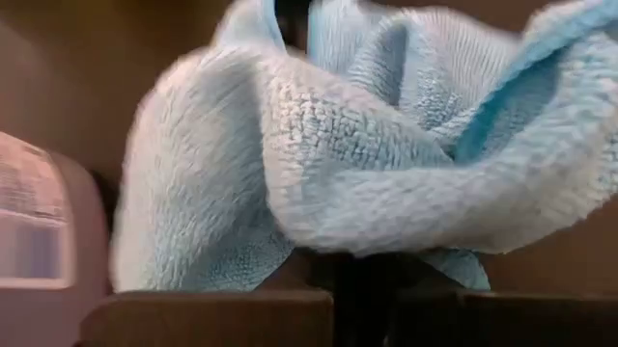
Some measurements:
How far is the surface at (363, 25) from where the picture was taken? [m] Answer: Estimated at 0.128 meters.
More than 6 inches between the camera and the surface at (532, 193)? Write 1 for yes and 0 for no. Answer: 0
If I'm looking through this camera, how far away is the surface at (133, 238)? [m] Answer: Around 0.102 meters.
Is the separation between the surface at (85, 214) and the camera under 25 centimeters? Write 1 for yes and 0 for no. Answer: 1
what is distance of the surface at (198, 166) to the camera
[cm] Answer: Its depth is about 9.4 centimeters.
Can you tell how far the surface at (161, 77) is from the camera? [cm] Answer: Roughly 16.9 centimeters.
